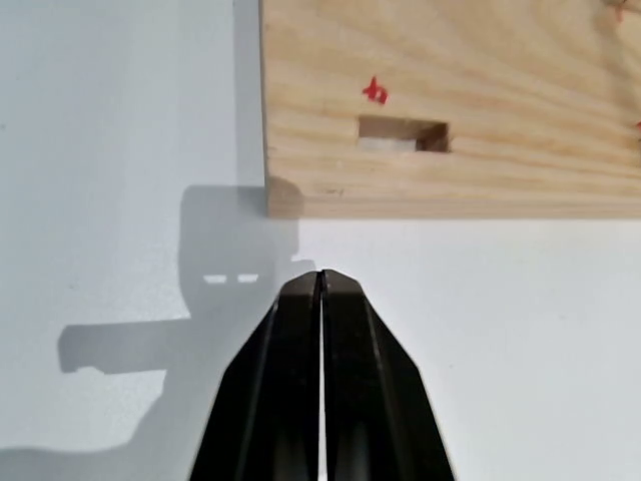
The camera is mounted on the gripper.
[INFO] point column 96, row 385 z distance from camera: 10.3 cm
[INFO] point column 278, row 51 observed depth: 11.0 cm
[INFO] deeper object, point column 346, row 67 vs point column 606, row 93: point column 606, row 93
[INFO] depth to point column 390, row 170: 11.3 cm
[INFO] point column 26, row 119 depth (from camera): 11.0 cm
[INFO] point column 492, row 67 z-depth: 12.6 cm
